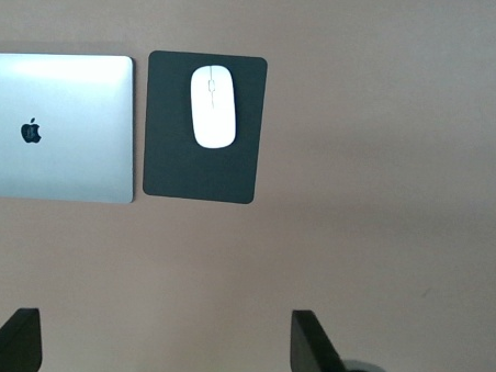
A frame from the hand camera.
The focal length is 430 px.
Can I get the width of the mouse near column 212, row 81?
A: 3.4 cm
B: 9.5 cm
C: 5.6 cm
C
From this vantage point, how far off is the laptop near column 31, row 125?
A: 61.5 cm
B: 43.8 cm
A
